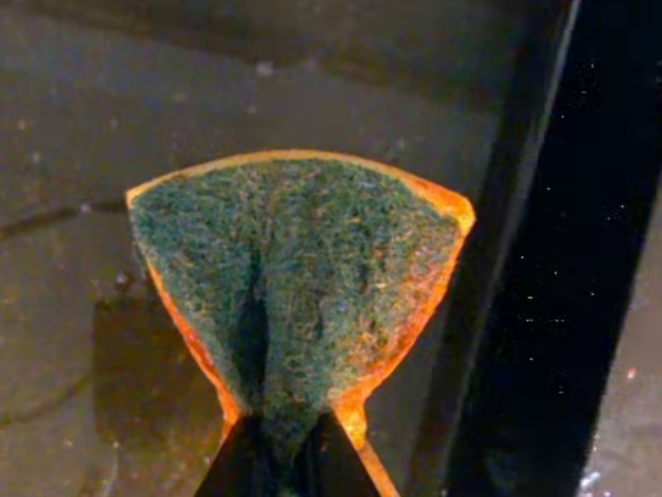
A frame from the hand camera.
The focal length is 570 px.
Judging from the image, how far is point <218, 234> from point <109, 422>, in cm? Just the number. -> 8.1
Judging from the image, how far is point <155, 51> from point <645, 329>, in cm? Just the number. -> 15.7
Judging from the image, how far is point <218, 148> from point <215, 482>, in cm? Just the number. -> 9.2
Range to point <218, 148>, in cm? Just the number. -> 14.1
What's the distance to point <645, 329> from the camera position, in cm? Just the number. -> 17.2
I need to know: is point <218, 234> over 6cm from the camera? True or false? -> True
